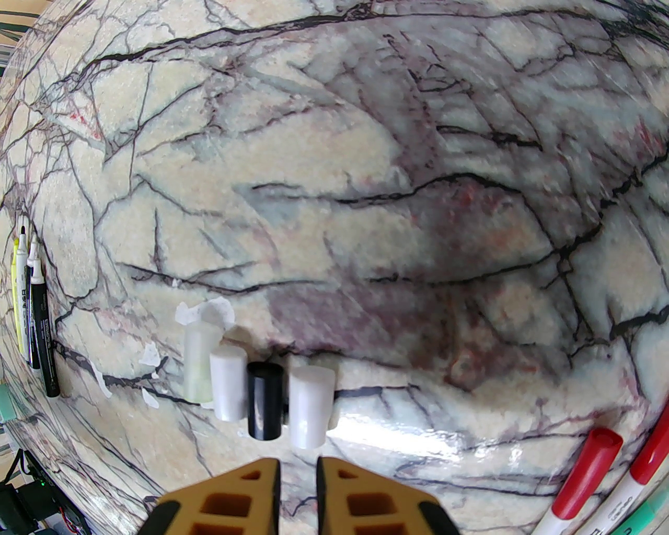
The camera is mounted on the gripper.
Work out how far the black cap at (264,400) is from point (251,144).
10.3 cm
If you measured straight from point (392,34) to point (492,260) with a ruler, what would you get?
9.2 cm
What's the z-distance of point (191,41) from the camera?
14.9 cm
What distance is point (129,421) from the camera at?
19.7 cm
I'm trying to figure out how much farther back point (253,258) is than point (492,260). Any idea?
3.9 cm
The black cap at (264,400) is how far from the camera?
13.0 cm
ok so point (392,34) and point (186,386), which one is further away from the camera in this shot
Point (186,386)
